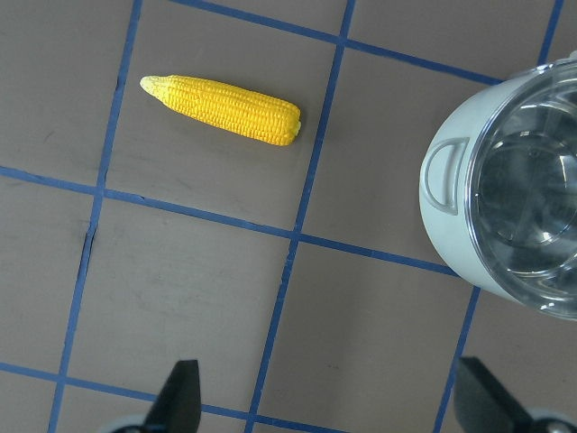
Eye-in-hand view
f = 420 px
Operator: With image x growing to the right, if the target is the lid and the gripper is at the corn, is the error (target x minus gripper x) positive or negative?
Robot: positive
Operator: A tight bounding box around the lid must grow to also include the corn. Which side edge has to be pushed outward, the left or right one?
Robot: left
